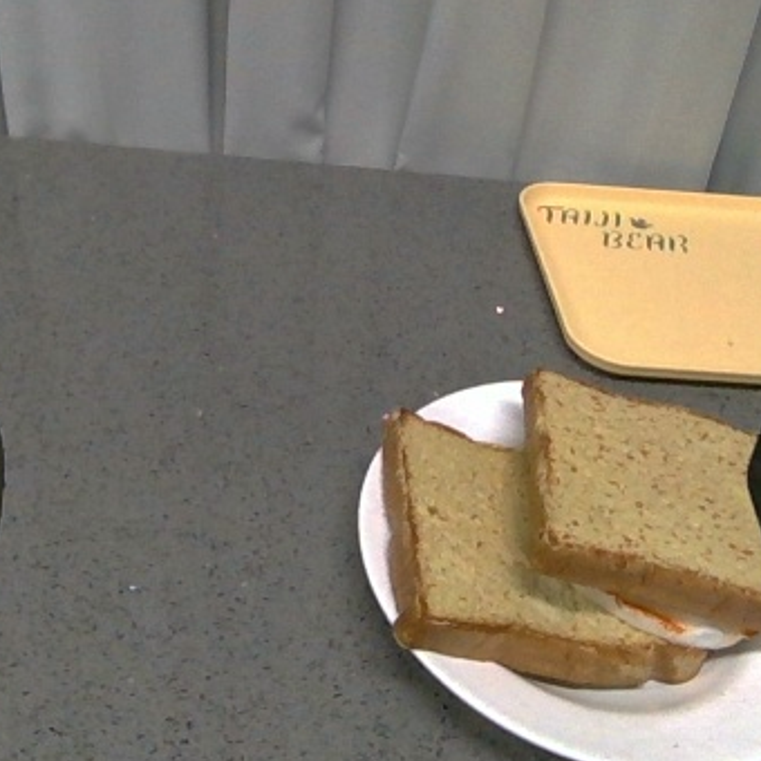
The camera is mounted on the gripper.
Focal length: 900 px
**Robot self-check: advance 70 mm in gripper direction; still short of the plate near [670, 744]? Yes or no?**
yes

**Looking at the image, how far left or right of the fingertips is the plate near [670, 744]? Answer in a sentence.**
In the left-right direction, the plate near [670, 744] is displaced from the claw by 5.0 in right.

